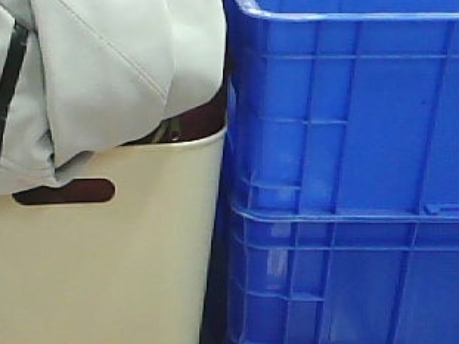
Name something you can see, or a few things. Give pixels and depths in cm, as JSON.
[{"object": "grey jacket", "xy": [47, 16], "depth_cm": 41.0}, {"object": "cream plastic basket", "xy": [127, 278], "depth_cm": 58.6}]
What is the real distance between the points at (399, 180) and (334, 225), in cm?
6.1
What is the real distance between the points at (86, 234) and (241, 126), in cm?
15.0
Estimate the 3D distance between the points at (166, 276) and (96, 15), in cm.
23.7
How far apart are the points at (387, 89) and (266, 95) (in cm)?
9.0
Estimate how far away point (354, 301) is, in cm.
62.0
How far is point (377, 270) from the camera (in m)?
0.608
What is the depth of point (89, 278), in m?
0.584
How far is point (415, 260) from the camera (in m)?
0.604
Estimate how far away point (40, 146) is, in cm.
43.2
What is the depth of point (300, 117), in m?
0.540
